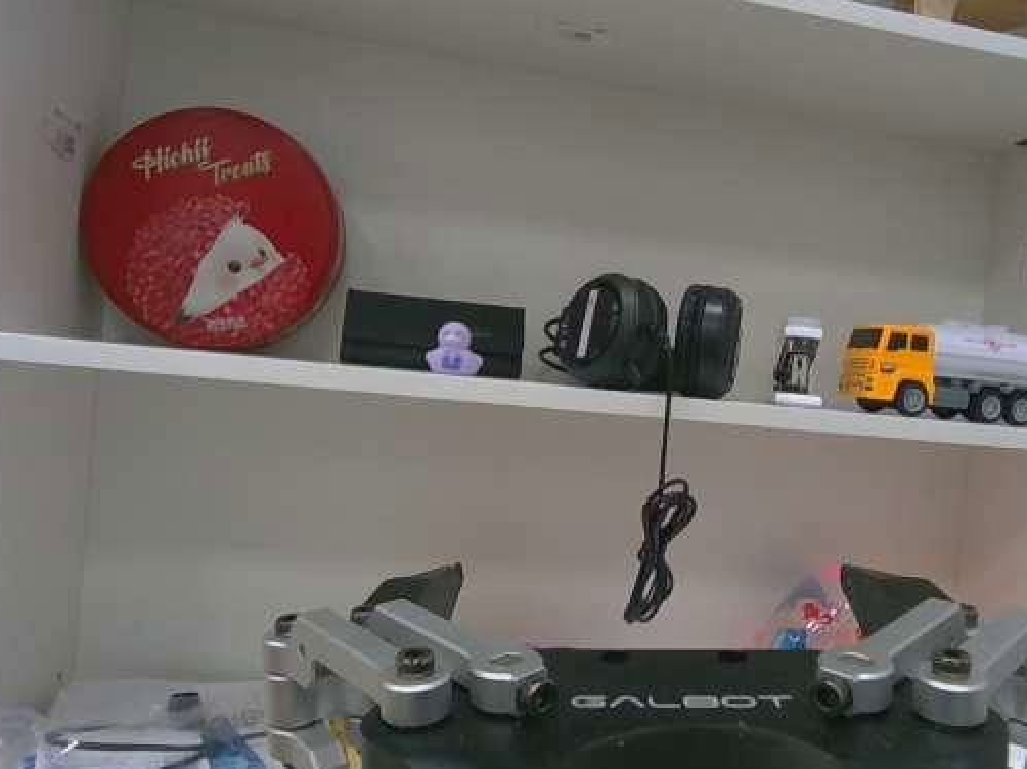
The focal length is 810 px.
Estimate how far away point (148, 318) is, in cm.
70.2
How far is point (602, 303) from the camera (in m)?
0.669
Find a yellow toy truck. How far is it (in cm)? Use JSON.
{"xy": [940, 371], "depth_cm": 76.9}
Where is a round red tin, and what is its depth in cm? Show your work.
Pixel: (211, 228)
Edge pixels: (120, 137), (303, 321)
Size in pixels = √((303 − 120)² + (321 − 137)²) = 260 px
Actual size ≈ 22.2 cm
Distance = focal length × actual size ÷ size in pixels = 810 × 22.2 ÷ 260 = 69.2 cm
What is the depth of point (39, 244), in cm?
63.1
